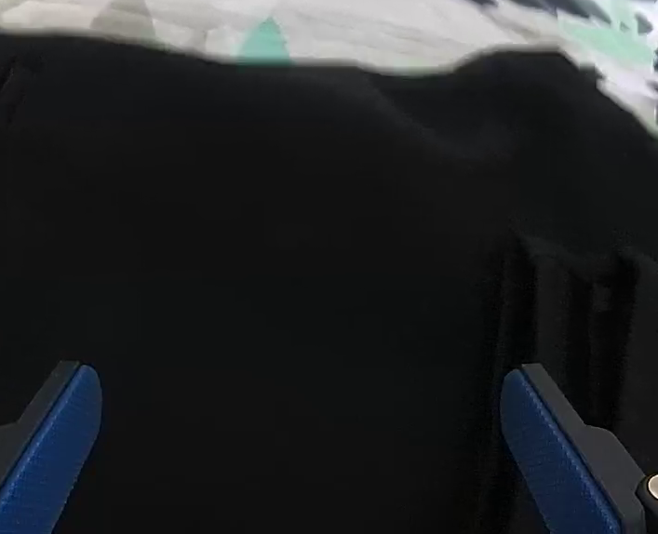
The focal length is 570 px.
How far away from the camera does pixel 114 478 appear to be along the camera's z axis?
142 mm

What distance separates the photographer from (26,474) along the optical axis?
7.8cm

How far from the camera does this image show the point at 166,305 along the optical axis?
0.482ft

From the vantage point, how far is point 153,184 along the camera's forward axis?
150 millimetres

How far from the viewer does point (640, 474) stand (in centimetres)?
7.8

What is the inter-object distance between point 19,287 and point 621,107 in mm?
222

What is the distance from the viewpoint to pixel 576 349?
16.9 centimetres

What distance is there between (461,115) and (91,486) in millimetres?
170

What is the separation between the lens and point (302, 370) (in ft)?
0.53

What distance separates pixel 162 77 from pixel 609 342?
159 millimetres

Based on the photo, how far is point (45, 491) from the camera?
0.275 feet

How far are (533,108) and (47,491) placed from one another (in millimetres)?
197

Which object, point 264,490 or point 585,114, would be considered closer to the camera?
point 264,490

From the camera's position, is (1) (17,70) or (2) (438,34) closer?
(1) (17,70)

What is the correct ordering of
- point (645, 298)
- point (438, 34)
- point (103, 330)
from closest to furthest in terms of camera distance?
1. point (103, 330)
2. point (645, 298)
3. point (438, 34)

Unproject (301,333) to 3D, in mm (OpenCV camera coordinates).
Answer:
(-8, 19, 162)

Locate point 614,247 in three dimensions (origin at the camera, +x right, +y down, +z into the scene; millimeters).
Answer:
(103, -5, 190)

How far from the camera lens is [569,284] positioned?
0.587 feet

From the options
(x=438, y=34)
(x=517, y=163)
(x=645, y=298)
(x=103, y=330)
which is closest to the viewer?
(x=103, y=330)

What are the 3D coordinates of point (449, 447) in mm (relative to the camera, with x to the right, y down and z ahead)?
(35, 52, 158)

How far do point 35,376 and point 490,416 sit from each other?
126mm

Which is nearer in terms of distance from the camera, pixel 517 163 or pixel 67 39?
pixel 67 39

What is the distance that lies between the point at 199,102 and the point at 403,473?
4.76 inches
